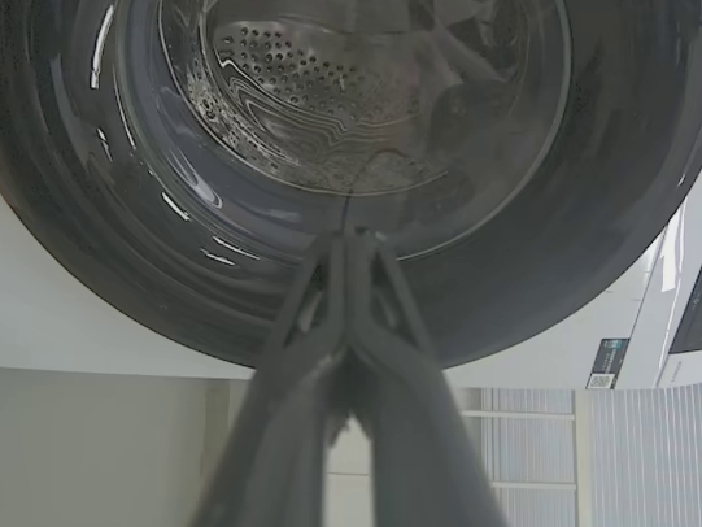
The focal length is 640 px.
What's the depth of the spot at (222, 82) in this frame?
about 48.6 centimeters

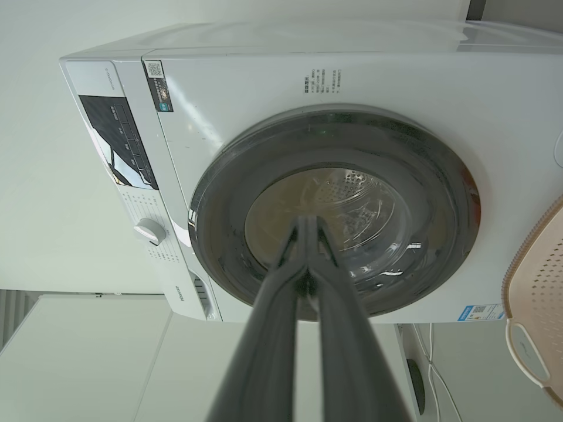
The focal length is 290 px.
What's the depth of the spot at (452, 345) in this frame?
about 101.4 centimeters

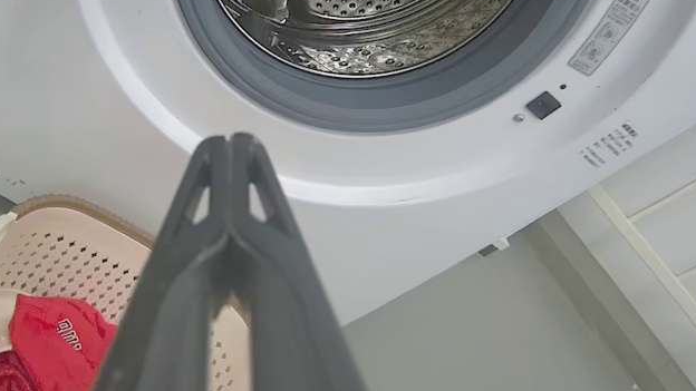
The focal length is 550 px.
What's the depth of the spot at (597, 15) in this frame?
about 47.6 centimeters

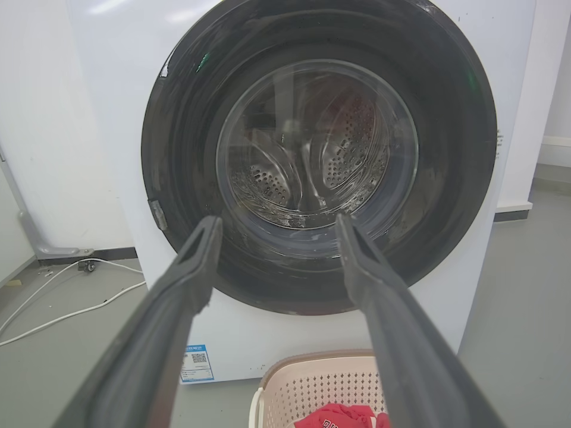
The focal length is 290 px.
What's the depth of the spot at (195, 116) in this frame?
about 38.7 centimeters

